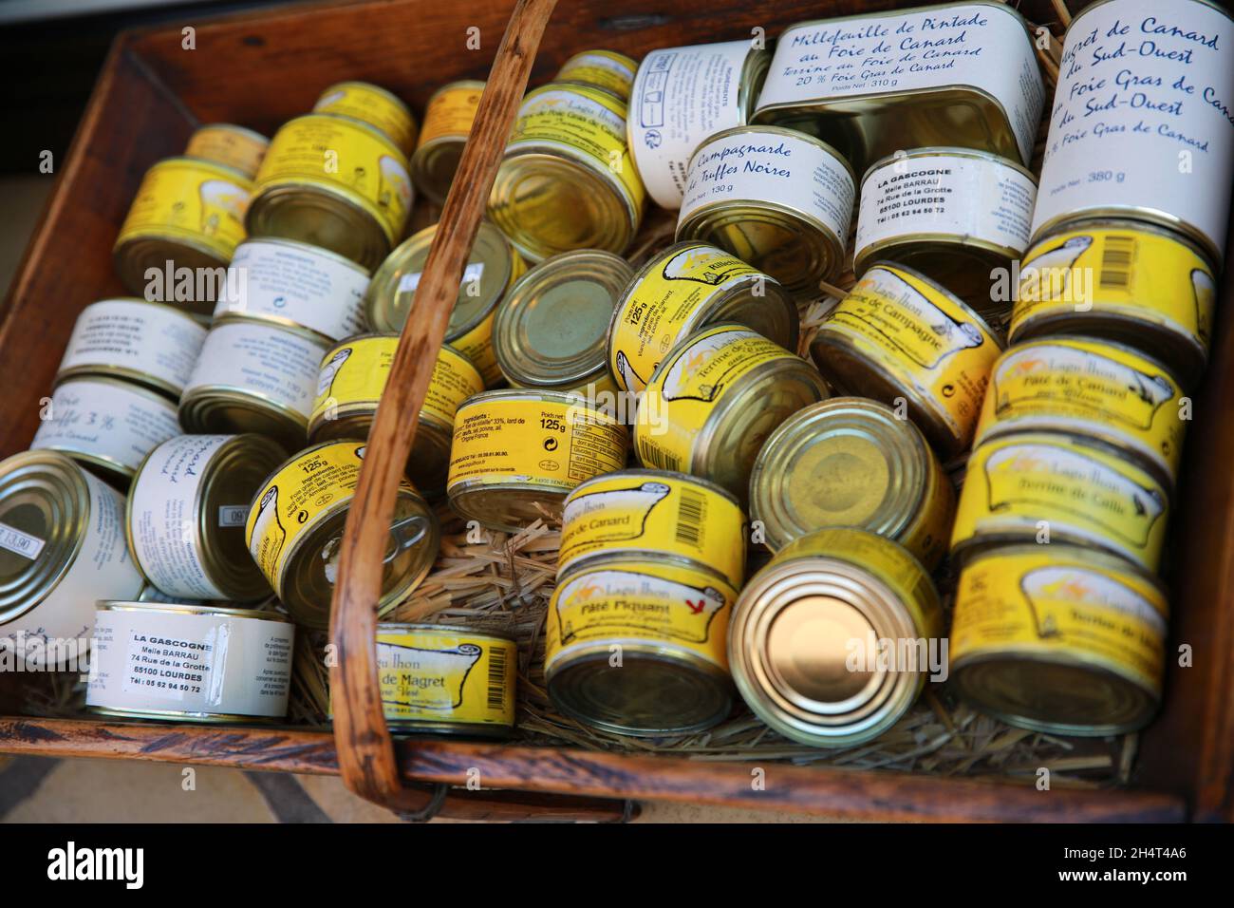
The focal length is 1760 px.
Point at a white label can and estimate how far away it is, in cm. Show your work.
Location: (189, 661)
Opposite edges: (95, 656), (290, 666)
Span in the image = sqrt((290 - 95)^2 + (666 - 656)^2) = 195 px
True span: about 7.9 cm
Depth = focal length * true span / span in the image = 1760 * 7.9 / 195 = 71.3 cm
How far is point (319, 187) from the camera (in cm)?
82.9
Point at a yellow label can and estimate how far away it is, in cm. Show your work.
Location: (1060, 497)
Opposite edges: (962, 489), (1168, 506)
Span in the image = sqrt((1168 - 962)^2 + (506 - 489)^2) = 207 px
True span: about 6.9 cm
Depth = focal length * true span / span in the image = 1760 * 6.9 / 207 = 58.7 cm
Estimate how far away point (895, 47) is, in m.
0.732
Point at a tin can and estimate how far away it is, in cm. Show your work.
Location: (834, 636)
Opposite edges: (770, 726), (901, 547)
Span in the image = sqrt((901 - 770)^2 + (726 - 547)^2) = 222 px
True span: about 7.6 cm
Depth = focal length * true span / span in the image = 1760 * 7.6 / 222 = 60.3 cm
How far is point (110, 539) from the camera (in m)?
0.772
